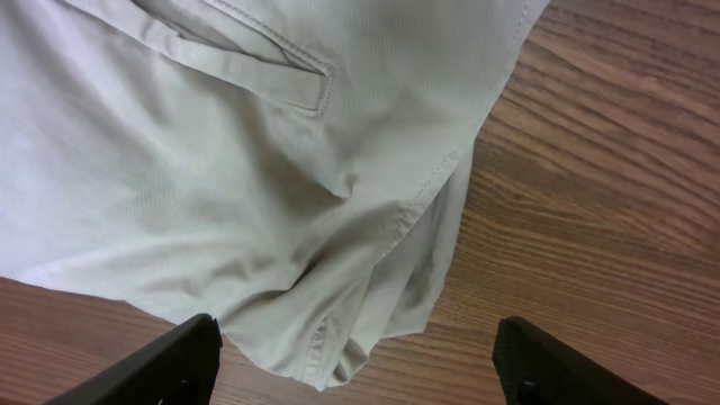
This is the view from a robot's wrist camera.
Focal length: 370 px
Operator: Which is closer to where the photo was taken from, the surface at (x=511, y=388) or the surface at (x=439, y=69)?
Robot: That would be the surface at (x=511, y=388).
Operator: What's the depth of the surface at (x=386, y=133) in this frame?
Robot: Roughly 16.6 centimeters.
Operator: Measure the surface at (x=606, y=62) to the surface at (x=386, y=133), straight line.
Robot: Estimated: 10.8 centimeters.
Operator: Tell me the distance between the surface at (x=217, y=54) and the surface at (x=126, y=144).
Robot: About 6.4 centimeters apart.
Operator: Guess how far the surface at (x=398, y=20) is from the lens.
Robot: The camera is 15.0 centimeters from the surface at (x=398, y=20).
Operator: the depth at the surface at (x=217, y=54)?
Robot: Close to 15.7 centimeters.
